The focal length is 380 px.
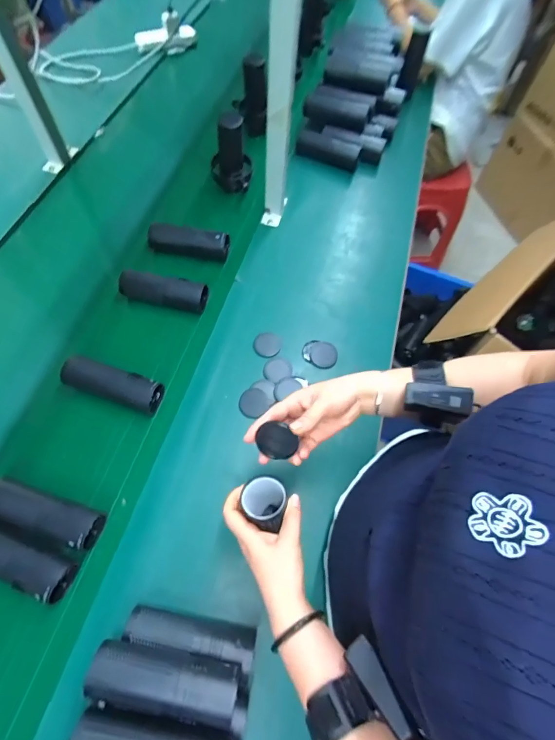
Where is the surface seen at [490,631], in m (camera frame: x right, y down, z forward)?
(0.105, 0.129, 0.184)

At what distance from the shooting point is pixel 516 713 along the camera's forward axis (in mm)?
164

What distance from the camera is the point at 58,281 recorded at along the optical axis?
57.87 inches

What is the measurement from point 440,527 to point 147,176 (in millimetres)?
1340

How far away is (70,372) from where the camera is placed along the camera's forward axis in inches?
24.79

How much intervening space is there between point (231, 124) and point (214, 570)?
2.795ft

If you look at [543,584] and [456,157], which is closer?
[543,584]

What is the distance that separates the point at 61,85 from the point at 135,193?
324 mm

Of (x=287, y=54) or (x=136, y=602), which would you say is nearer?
(x=136, y=602)

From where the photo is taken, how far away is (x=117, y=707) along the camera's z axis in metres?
0.409

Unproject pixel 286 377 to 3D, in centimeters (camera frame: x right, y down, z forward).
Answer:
(1.7, 1.4, 67.7)

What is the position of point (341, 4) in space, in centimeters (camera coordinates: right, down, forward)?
(26.5, -152.2, 156.2)

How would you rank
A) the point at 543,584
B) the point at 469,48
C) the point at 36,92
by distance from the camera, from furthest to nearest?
1. the point at 469,48
2. the point at 36,92
3. the point at 543,584

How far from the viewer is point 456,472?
0.246 meters

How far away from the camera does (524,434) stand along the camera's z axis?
0.232 metres

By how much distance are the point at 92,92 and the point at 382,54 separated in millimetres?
829

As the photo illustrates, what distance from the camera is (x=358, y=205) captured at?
923mm

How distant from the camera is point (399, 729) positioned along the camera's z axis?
29.2cm

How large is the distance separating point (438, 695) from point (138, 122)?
1411 mm

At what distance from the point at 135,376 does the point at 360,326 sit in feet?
1.435

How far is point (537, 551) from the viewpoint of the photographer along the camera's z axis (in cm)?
19.8

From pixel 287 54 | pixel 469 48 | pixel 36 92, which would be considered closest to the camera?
pixel 287 54
